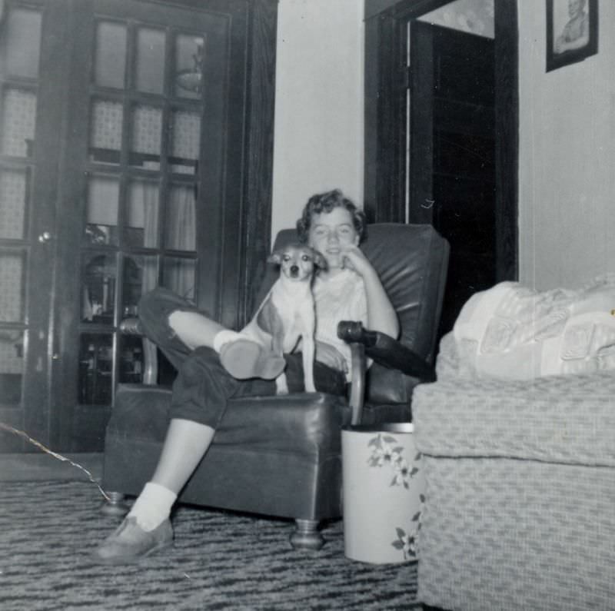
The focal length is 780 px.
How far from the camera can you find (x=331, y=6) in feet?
14.0

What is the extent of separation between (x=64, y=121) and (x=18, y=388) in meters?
1.31

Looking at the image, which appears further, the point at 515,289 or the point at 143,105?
the point at 143,105

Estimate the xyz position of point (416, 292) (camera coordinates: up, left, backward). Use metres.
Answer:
(0.04, -0.35, -2.49)

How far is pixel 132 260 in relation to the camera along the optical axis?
3.96 meters

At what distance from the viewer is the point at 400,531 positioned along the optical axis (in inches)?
72.9

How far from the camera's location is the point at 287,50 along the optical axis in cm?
417

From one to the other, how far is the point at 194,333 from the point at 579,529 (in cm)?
121

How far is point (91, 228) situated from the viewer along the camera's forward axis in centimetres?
388

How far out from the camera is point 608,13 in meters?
2.87

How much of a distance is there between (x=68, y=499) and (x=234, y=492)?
92cm

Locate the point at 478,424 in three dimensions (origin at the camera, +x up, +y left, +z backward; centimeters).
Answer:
(-22, -31, -141)

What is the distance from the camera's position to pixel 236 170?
405cm

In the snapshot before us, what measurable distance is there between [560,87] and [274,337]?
5.23 feet

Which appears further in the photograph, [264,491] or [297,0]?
[297,0]

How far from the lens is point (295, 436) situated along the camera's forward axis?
2012mm

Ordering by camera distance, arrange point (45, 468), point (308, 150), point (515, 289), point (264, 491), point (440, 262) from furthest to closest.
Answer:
1. point (308, 150)
2. point (45, 468)
3. point (440, 262)
4. point (264, 491)
5. point (515, 289)

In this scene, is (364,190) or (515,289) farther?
(364,190)

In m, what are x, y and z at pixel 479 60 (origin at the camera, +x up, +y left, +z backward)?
(1.49, -1.04, -4.73)

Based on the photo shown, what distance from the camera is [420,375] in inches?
89.4

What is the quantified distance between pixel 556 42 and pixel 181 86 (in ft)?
6.27

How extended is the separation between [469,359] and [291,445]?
605 mm

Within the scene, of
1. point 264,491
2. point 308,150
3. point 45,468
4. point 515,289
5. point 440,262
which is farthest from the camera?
point 308,150
